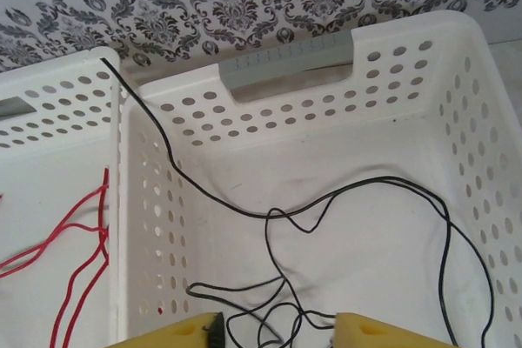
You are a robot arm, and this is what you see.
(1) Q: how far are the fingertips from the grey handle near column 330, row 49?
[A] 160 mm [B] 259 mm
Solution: A
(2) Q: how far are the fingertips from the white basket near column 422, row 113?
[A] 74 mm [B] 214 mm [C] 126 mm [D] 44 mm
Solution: B
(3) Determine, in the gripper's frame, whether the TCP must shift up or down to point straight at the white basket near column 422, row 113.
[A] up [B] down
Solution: A
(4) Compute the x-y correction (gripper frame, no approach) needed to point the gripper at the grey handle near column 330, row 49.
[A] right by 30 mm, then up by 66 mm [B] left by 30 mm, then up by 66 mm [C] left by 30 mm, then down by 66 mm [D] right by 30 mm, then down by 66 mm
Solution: A
